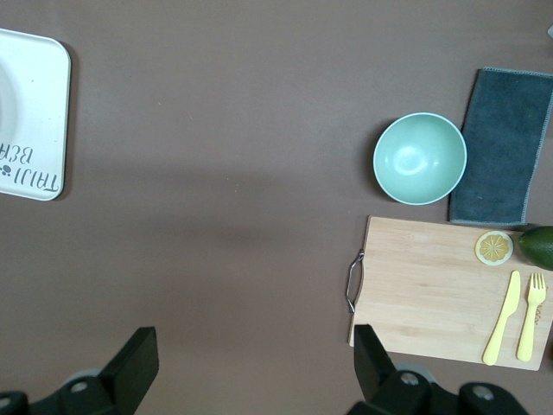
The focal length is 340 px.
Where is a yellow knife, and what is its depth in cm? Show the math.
Pixel: (513, 291)
Edges: (488, 365), (519, 274)
Span in the image = sqrt((519 - 488)^2 + (365 - 274)^2) = 96 px
Physical span: about 16.8 cm
Depth = focal length * physical span / span in the image = 340 * 16.8 / 96 = 59.5 cm
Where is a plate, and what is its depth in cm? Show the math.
Pixel: (35, 64)
Edges: (35, 35), (35, 199)
Span in the image = 199 - 35 = 164 px
Physical span: about 26.8 cm
Depth = focal length * physical span / span in the image = 340 * 26.8 / 164 = 55.6 cm
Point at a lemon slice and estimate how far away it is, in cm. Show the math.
Pixel: (494, 250)
Edges: (474, 248), (512, 248)
Span in the image = 512 - 474 = 38 px
Physical span: about 6.0 cm
Depth = focal length * physical span / span in the image = 340 * 6.0 / 38 = 53.7 cm
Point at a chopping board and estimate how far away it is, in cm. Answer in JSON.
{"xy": [430, 300], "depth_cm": 56.2}
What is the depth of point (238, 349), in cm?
61.3
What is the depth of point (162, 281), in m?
0.598
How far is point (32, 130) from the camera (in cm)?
56.2
